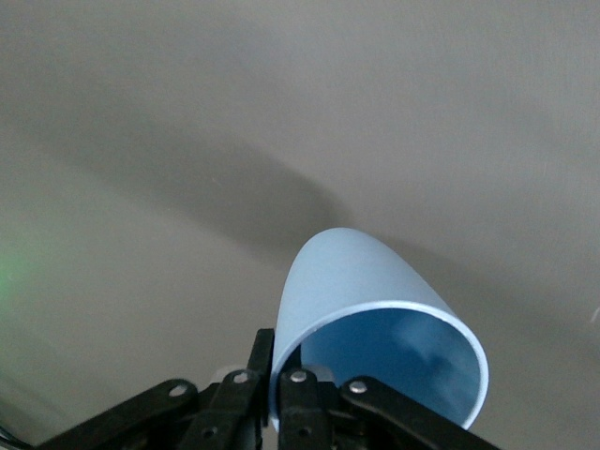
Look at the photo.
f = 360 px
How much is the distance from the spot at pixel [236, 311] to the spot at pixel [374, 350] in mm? 179 mm
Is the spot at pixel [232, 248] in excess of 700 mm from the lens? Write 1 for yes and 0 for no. 0
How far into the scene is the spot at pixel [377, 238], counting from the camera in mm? 271 mm
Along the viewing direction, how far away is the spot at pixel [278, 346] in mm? 134 mm
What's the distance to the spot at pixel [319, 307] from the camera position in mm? 130 mm
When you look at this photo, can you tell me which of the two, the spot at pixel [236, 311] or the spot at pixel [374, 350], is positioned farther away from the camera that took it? The spot at pixel [236, 311]
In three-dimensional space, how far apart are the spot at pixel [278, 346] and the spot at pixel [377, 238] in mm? 156 mm
